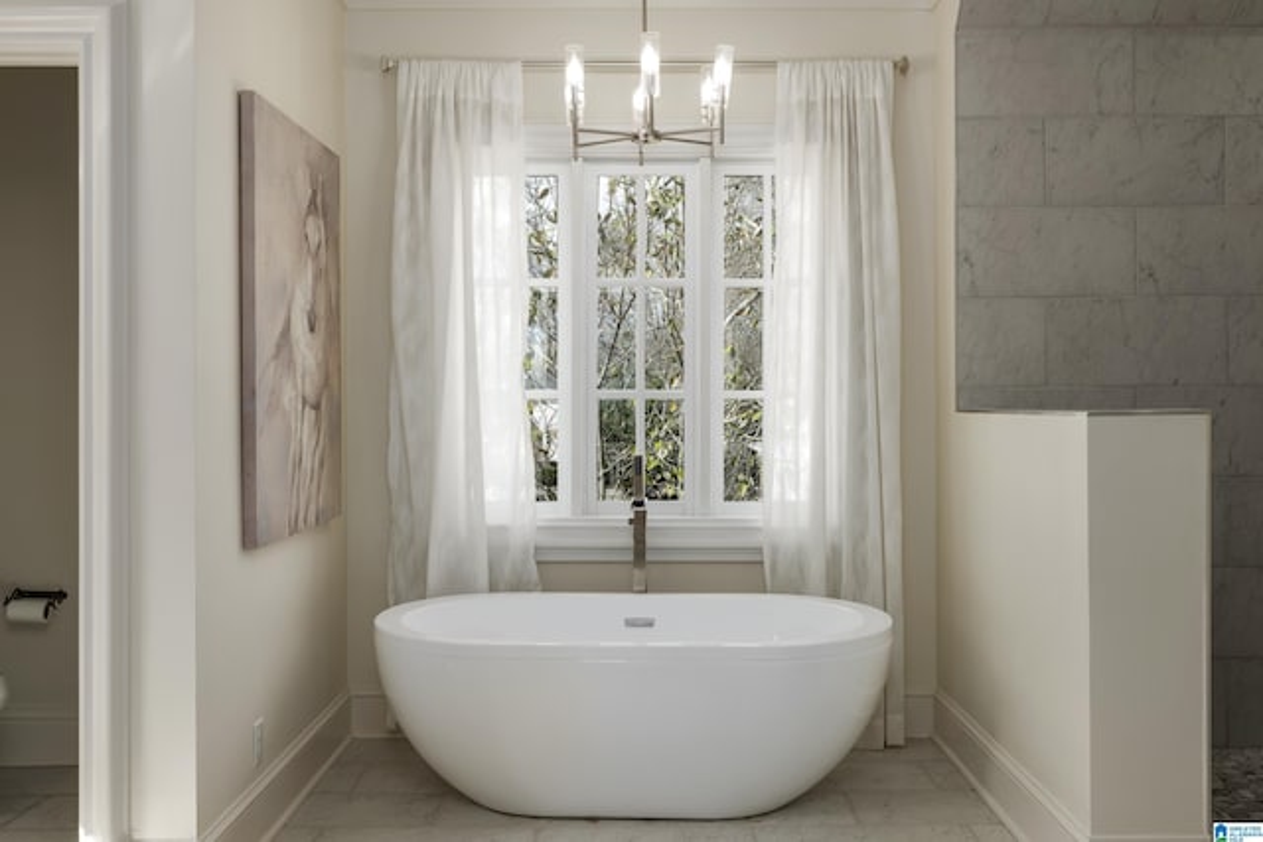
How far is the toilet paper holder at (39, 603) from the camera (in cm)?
369.5
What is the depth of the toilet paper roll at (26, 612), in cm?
362.3
